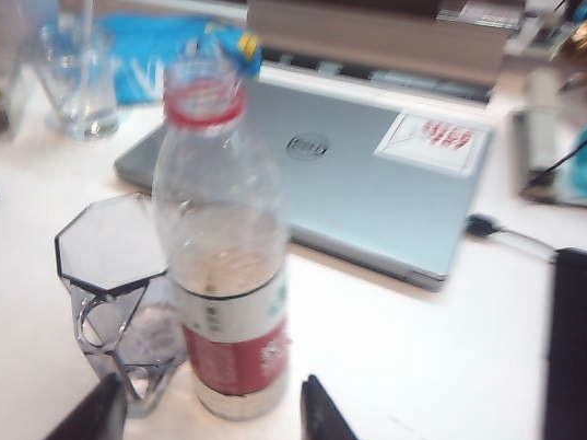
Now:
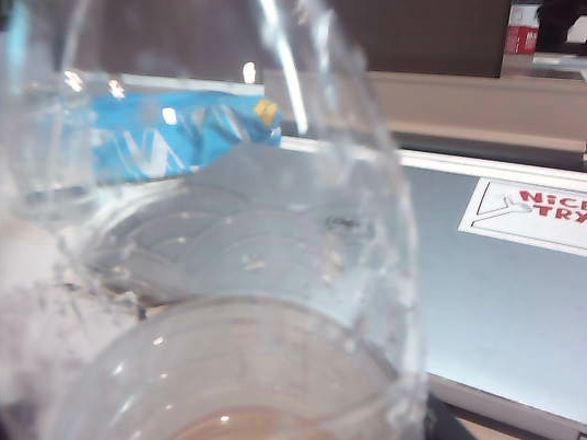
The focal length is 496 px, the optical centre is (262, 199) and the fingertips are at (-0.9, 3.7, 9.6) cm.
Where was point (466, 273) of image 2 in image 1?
[368, 184]
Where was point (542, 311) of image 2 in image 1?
[407, 208]
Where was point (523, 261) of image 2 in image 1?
[407, 176]
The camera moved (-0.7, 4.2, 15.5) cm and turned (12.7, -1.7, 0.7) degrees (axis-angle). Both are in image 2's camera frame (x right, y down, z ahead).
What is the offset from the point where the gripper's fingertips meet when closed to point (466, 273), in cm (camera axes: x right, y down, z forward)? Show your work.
In image 1: (368, 184)
Lens distortion: small
Corrected for the turn = (368, 184) rotated by (-12.7, 1.7, -0.7) degrees = (386, 294)
Parallax in x = 386 - 466 = -80 px
Pixels from centre = 386 - 262 = 124 px
Depth = (focal length * move right - pixels from centre * move ahead) / parallax = (496 * (-0.7) - 124 * 15.5) / (-80) = (-347.2 - 1922) / (-80) = -2269.2 / (-80) = 28.4 cm
Right of the camera = (x - centre x) * depth / focal length = (466 - 262) * 28.4 / 496 = 11.7 cm
Down from the camera = (y - centre y) * depth / focal length = (273 - 199) * 28.4 / 496 = 4.2 cm
Offset = (right, down, depth) - fingertips = (11.7, 4.2, 28.4) - (-0.9, 3.7, 9.6) = (12.6, 0.5, 18.8) cm
Between the fingers? no
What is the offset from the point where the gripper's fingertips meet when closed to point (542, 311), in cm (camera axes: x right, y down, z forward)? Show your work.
In image 1: (407, 208)
Lens distortion: small
Corrected for the turn = (407, 208) rotated by (-12.7, 1.7, -0.7) degrees = (428, 319)
Parallax in x = 428 - 542 = -114 px
Pixels from centre = 428 - 262 = 166 px
Depth = (focal length * move right - pixels from centre * move ahead) / parallax = (496 * (-0.7) - 166 * 15.5) / (-114) = (-347.2 - 2573) / (-114) = -2920.2 / (-114) = 25.6 cm
Right of the camera = (x - centre x) * depth / focal length = (542 - 262) * 25.6 / 496 = 14.5 cm
Down from the camera = (y - centre y) * depth / focal length = (311 - 199) * 25.6 / 496 = 5.8 cm
Offset = (right, down, depth) - fingertips = (14.5, 5.8, 25.6) - (-0.9, 3.7, 9.6) = (15.4, 2.1, 16.0) cm
Between the fingers? no
